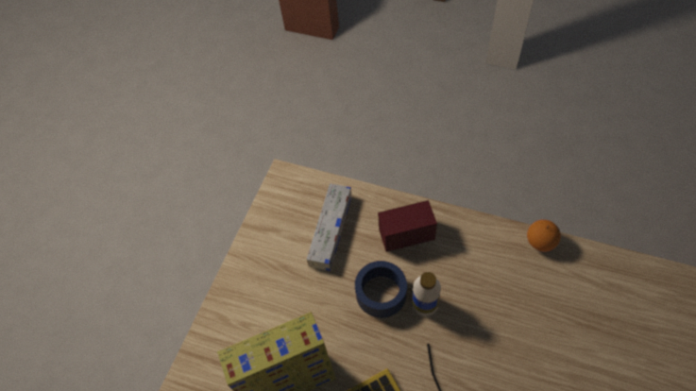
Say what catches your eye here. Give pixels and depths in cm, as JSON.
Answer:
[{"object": "bottle", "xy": [426, 294], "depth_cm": 107.2}, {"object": "block", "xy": [407, 226], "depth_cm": 117.7}, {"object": "box", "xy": [278, 364], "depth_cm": 90.1}]

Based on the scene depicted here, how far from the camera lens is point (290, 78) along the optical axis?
2531 mm

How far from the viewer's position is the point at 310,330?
92.3 cm

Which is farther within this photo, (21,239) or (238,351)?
(21,239)

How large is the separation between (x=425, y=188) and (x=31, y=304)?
146.6cm

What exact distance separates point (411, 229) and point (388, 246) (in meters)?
0.070

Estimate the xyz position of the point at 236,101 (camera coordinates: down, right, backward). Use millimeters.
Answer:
(-397, -471, -2483)

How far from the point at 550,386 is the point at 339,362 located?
0.391m

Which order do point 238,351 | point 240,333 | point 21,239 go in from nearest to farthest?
point 238,351
point 240,333
point 21,239

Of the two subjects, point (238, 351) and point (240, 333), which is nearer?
point (238, 351)

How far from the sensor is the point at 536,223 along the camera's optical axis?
1.183 m

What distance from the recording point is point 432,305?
110.6 cm

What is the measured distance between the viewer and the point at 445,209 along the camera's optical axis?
127.6cm

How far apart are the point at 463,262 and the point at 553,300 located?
191mm

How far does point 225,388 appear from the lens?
3.610 feet

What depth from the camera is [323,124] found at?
2.387 m

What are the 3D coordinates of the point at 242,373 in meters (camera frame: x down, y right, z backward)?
(0.274, -0.162, -0.893)

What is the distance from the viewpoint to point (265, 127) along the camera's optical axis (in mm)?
2399
